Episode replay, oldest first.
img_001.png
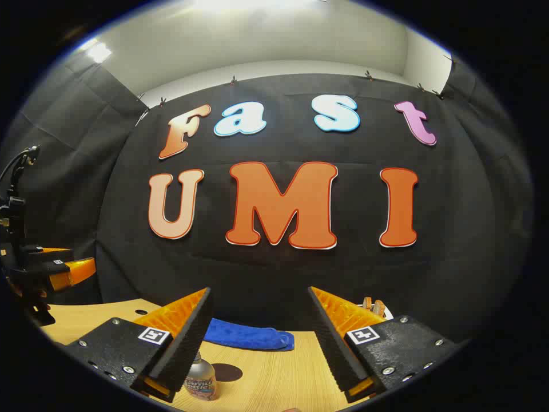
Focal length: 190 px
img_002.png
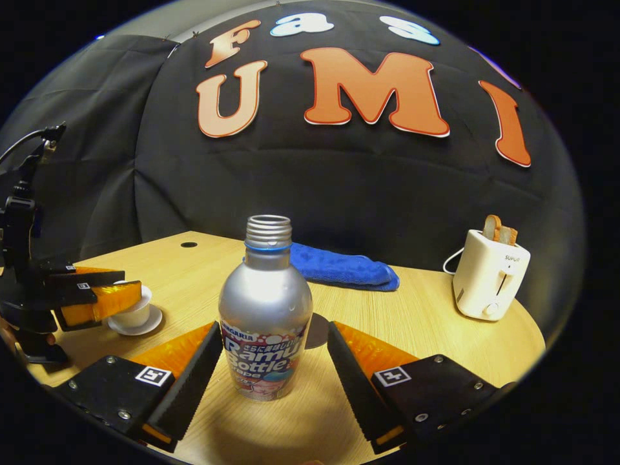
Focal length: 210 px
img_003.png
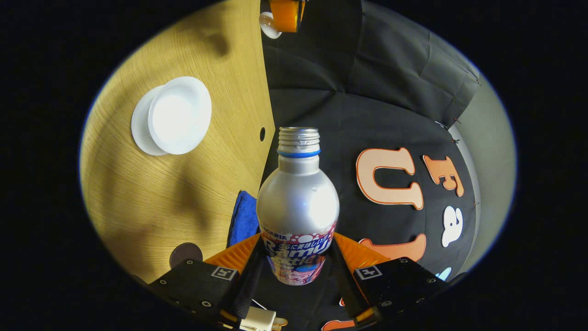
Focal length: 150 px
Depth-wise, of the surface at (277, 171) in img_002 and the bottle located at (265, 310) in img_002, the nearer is the bottle located at (265, 310) in img_002.
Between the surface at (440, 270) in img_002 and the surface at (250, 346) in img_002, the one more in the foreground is the surface at (250, 346) in img_002.
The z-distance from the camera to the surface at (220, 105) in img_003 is 289 millimeters.
